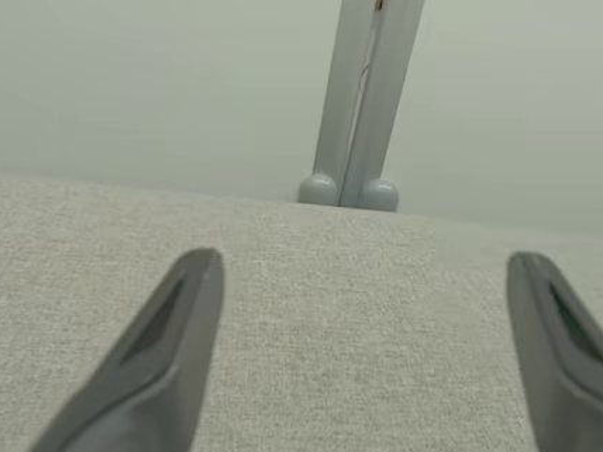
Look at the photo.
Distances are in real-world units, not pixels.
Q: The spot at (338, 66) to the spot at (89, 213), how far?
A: The spot at (338, 66) and the spot at (89, 213) sit about 37.8 cm from each other.
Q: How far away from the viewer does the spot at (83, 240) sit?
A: Measured from the camera, the spot at (83, 240) is 31.2 cm away.
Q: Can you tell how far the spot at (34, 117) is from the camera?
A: Seen from the camera, the spot at (34, 117) lies at a depth of 65.5 cm.
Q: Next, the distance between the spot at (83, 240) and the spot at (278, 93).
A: The distance of the spot at (83, 240) from the spot at (278, 93) is about 38.6 cm.
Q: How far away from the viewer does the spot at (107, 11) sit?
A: The scene depth at the spot at (107, 11) is 61.5 cm.
